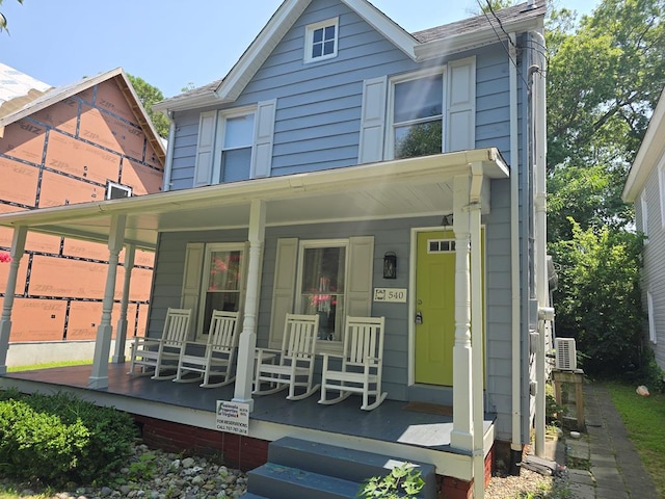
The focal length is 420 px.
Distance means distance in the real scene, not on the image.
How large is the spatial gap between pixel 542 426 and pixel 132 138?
11426mm

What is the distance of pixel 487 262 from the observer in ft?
14.2

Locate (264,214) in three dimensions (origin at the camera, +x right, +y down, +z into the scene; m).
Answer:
(-0.69, -0.35, 4.21)

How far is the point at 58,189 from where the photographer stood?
31.0 feet

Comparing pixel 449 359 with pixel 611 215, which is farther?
pixel 611 215

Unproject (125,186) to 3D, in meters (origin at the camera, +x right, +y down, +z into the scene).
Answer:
(-5.44, -1.65, 10.96)

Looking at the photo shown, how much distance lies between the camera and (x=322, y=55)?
6020 mm

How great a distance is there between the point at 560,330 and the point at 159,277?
366 inches

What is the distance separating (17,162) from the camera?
8680mm

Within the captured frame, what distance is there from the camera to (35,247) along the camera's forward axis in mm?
9031

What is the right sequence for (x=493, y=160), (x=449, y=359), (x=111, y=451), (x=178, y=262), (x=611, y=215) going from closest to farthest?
1. (x=493, y=160)
2. (x=111, y=451)
3. (x=449, y=359)
4. (x=178, y=262)
5. (x=611, y=215)

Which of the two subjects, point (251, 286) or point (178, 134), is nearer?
point (251, 286)

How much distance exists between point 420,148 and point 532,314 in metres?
2.35

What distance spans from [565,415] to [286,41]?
6.78 m

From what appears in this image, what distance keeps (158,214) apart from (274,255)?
62.6 inches

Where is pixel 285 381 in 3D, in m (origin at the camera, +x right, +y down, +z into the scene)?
(-0.53, 1.47, 4.66)

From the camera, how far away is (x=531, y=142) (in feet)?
14.8

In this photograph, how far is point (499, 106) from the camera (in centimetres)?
466

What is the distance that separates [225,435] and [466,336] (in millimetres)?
2524

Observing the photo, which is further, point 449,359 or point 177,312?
point 177,312

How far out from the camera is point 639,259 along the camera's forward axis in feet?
33.0

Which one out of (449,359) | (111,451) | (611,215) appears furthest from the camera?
(611,215)

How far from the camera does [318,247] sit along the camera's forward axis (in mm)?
5609
